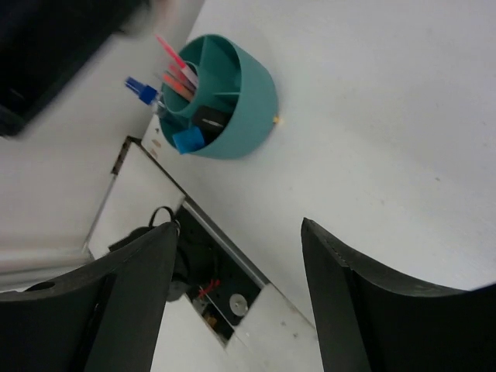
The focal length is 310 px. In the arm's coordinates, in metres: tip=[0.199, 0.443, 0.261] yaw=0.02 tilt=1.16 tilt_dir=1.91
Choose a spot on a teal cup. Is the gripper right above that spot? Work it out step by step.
Teal cup: at (225, 81)
Going straight down, the gripper lands at: (373, 235)
Error right in the image ≈ -0.147 m
Error up in the image ≈ 0.199 m
Image right, in the arm's axes = (cos(yaw), sin(yaw)) = (cos(0.02), sin(0.02)) = (1.000, 0.020)
Image up, in the arm's axes = (-sin(yaw), cos(yaw)) = (-0.020, 1.000)
Move = error right × image right + error up × image up = -0.147 × (1.000, 0.020) + 0.199 × (-0.020, 1.000) = (-0.151, 0.196) m
Target = tip + move = (0.199, 0.443) + (-0.151, 0.196) = (0.048, 0.639) m
Length of the move = √((-0.151)² + 0.196²) = 0.247 m
Lined up (within 0.02 m)? 0.247 ≥ 0.02, so no
